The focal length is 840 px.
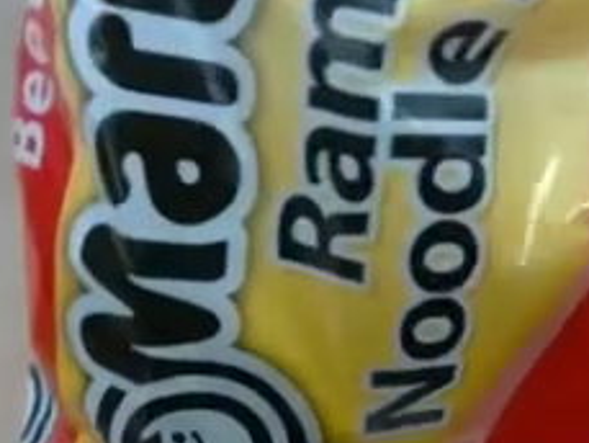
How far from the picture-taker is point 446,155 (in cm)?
7.3

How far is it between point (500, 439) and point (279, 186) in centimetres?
3.4

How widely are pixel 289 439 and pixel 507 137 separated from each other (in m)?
0.035

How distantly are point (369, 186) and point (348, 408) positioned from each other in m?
0.021

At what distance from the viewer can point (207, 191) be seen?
0.246ft

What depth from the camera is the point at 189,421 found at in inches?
3.14

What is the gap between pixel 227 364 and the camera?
78 mm

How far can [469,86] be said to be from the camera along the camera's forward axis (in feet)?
0.238

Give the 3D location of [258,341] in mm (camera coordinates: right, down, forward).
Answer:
(-3, 11, 78)

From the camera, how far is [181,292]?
0.253 feet

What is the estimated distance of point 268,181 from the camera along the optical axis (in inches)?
2.93

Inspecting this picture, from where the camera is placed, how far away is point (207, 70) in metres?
0.073

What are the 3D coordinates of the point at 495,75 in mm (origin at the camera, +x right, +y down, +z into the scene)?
(18, -13, 73)

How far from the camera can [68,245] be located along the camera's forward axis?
7.9cm

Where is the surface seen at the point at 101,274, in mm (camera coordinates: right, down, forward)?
(-16, 5, 78)

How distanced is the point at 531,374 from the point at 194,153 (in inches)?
1.47

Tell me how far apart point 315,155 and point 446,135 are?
0.011 metres

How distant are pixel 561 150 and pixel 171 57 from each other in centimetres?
3.4
